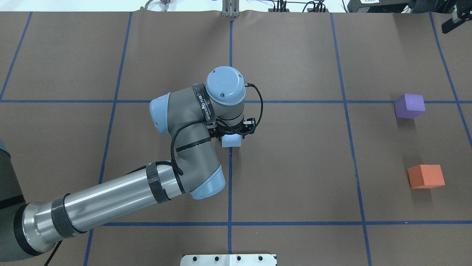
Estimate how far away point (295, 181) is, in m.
0.802
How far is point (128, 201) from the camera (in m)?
0.475
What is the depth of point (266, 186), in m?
0.795
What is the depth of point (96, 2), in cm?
119.5
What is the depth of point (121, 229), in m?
0.746
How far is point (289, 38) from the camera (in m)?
0.995
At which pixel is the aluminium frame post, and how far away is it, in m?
(230, 8), 0.992 m
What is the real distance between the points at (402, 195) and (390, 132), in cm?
20.4
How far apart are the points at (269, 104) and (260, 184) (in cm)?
27.9
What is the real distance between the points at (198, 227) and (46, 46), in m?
0.882
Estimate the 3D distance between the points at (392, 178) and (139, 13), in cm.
108.9
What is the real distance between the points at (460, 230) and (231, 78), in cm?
82.2
